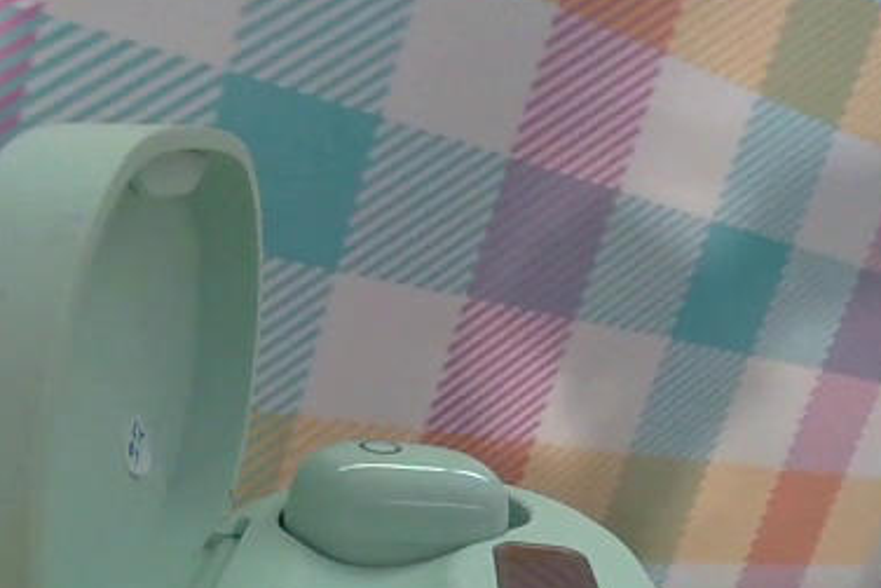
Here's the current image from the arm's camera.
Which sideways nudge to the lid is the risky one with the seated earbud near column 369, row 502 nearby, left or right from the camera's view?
right
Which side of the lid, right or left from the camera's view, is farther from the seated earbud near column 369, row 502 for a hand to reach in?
left
